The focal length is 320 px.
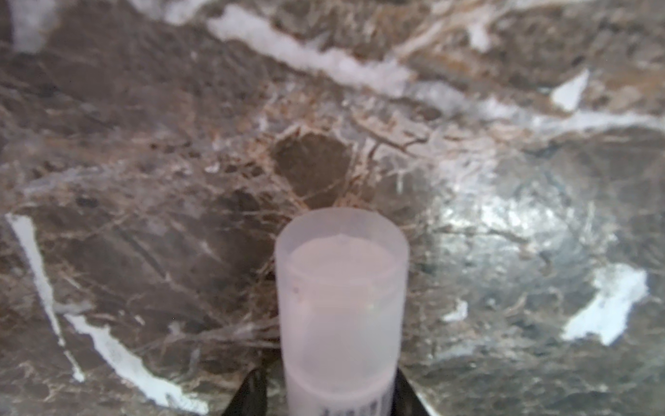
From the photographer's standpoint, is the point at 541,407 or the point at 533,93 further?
the point at 541,407

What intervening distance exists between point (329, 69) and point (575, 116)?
4.8 centimetres

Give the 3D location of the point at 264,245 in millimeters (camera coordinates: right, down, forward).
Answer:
(-17, 8, 78)

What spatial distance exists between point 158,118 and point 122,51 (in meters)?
0.013

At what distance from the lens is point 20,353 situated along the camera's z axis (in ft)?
0.316

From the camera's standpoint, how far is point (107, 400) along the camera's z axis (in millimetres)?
104

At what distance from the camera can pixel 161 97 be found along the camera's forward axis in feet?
0.210

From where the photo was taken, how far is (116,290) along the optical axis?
8.5 centimetres

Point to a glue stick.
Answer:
(342,314)

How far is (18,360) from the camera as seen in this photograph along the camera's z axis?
0.098m

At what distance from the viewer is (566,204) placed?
2.82 inches

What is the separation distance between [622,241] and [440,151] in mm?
47

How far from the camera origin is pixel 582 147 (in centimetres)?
6.6

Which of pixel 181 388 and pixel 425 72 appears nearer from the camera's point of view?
pixel 425 72

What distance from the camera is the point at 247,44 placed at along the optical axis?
0.060 metres

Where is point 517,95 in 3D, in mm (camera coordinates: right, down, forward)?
(35, -20, 63)

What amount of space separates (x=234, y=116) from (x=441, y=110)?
0.041 m

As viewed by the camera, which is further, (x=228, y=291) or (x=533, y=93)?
(x=228, y=291)
